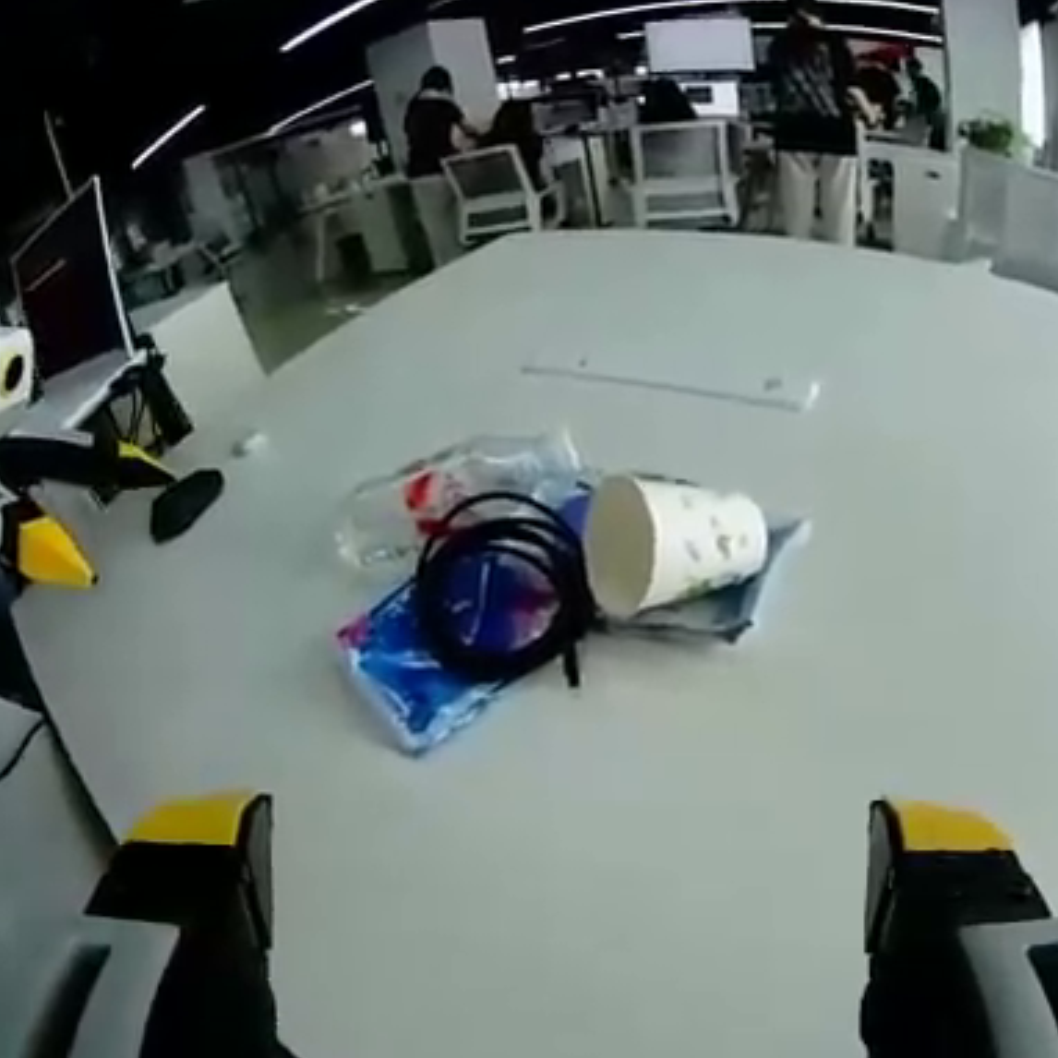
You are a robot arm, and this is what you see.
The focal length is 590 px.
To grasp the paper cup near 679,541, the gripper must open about 6cm.
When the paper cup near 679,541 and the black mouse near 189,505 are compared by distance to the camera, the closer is the paper cup.
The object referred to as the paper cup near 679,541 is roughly 9cm long.
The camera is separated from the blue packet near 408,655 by 32cm.
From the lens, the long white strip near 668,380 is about 53cm away.
